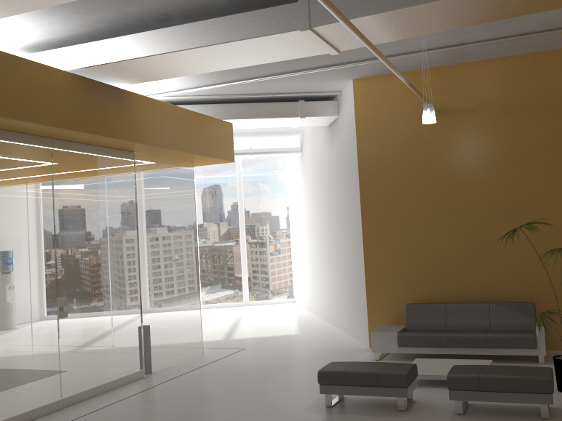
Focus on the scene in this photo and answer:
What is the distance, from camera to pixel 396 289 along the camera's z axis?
416 inches

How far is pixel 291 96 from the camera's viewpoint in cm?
1191

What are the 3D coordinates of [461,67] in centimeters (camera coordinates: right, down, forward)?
(285, -227, 1022)

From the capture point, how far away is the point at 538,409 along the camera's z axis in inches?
263

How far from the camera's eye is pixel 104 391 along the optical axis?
850 centimetres

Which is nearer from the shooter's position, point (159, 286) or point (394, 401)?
point (394, 401)

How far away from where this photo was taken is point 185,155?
10228 mm

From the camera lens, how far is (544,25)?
848cm

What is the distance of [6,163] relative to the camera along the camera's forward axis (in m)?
7.21

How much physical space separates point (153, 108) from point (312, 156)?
247 inches

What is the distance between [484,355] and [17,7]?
7.70 meters

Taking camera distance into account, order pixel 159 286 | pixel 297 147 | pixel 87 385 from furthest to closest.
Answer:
pixel 297 147 → pixel 159 286 → pixel 87 385

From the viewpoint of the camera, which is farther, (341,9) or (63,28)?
(63,28)

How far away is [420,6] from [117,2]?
315 centimetres

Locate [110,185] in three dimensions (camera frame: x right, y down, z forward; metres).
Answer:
(-2.36, -0.34, 8.92)

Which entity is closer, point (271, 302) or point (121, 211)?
point (121, 211)

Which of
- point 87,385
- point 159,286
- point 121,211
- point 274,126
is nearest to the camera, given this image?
point 87,385

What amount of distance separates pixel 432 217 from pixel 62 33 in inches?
241

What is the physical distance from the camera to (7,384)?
23.1 ft

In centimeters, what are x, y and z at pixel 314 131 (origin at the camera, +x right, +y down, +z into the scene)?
(76, -176, 1444)

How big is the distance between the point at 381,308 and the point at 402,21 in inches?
213

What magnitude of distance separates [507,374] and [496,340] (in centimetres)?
256

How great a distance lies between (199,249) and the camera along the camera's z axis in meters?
18.4
